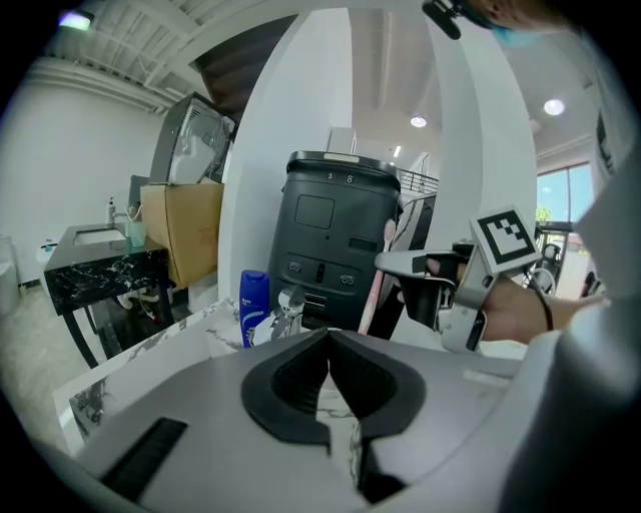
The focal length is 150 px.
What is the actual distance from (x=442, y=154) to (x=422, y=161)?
6.815 metres

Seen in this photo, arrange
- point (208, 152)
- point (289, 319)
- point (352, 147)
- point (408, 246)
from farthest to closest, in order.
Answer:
1. point (352, 147)
2. point (208, 152)
3. point (408, 246)
4. point (289, 319)

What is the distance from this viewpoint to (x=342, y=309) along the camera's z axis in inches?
25.29

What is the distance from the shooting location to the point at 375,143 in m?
4.758

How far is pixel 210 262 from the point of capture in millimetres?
667

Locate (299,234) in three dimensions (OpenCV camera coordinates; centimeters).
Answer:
(-9.7, -8.4, 62.6)

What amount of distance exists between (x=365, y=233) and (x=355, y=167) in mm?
257

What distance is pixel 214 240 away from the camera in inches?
26.08

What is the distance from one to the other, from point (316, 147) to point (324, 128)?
26.8 cm

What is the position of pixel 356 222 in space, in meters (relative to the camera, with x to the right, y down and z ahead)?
(0.129, -0.126, 0.580)

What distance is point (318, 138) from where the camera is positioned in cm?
119.6

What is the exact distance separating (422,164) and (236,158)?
7101 mm

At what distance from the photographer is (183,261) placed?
1.724ft

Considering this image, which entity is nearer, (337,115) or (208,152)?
(208,152)

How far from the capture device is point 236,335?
307mm

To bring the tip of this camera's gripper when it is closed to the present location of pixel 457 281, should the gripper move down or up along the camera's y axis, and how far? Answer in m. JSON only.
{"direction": "up", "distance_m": 0.025}

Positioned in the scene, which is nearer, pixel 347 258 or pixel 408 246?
pixel 347 258

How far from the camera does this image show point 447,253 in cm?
13.9

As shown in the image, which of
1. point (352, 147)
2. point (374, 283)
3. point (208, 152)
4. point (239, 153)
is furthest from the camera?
point (352, 147)

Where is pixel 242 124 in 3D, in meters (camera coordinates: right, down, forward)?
(-0.372, -0.605, 0.525)

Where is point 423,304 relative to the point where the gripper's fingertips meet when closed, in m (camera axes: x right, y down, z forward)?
(0.128, 0.014, 0.070)

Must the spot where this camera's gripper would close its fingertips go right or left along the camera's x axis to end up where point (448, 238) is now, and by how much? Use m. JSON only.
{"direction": "right", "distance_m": 0.326}

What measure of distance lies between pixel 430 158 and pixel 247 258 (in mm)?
7414

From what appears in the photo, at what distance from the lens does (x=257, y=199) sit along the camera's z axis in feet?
2.298

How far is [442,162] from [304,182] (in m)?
0.521

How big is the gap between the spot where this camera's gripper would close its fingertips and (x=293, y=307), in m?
0.141

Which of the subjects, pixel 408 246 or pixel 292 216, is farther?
pixel 408 246
